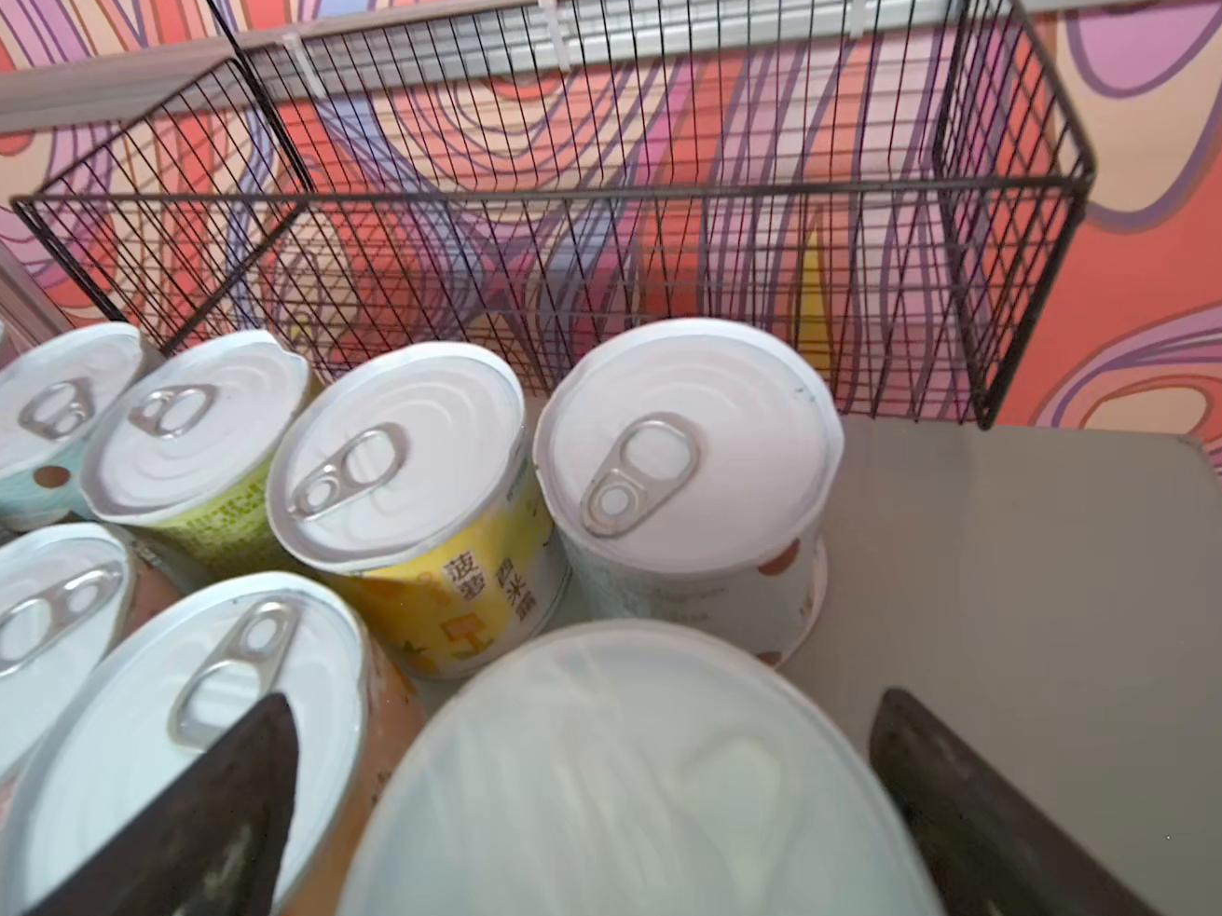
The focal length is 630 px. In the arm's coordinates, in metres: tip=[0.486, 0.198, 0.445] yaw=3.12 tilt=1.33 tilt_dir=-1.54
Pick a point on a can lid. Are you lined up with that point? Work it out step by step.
Can lid: pixel (395, 458)
Going straight down, the gripper lands at: (565, 726)
Error right in the image ≈ -0.053 m
Error up in the image ≈ 0.077 m
Image right, in the arm's axes = (cos(yaw), sin(yaw)) = (cos(3.12), sin(3.12)) = (-1.000, 0.022)
Image up, in the arm's axes = (-sin(yaw), cos(yaw)) = (-0.022, -1.000)
Move = error right × image right + error up × image up = -0.053 × (-1.000, 0.022) + 0.077 × (-0.022, -1.000) = (0.051, -0.078) m
New position = tip + move = (0.486, 0.198) + (0.051, -0.078) = (0.537, 0.120) m
Distance to move = √(0.051² + (-0.078)²) = 0.093 m
Lined up (within 0.02 m)? 0.093 ≥ 0.02, so no
